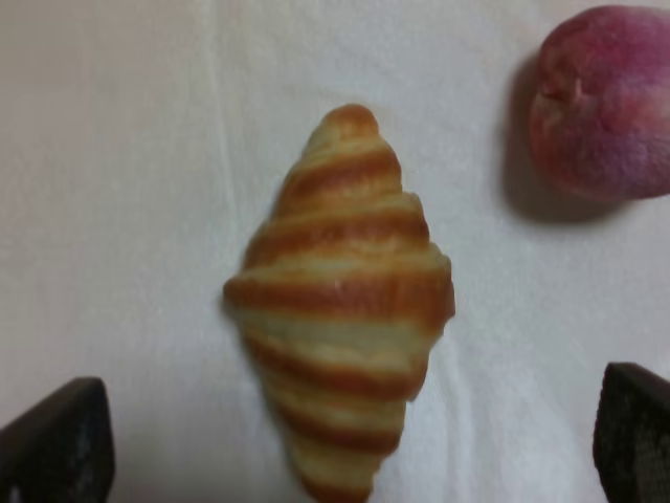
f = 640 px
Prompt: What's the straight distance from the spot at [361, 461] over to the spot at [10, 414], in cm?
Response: about 13.9 centimeters

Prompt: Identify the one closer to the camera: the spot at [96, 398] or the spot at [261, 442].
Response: the spot at [96, 398]

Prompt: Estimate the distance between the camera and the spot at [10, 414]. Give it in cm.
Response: about 25.4 centimeters

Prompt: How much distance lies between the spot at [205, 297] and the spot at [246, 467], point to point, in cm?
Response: about 7.3 centimeters

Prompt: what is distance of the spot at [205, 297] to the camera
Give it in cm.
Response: about 25.6 centimeters

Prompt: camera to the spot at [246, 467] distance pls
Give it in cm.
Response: about 26.6 centimeters

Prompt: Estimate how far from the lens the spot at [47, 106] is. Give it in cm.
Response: about 24.2 centimeters

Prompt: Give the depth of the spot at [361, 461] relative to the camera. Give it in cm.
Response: about 23.7 centimeters

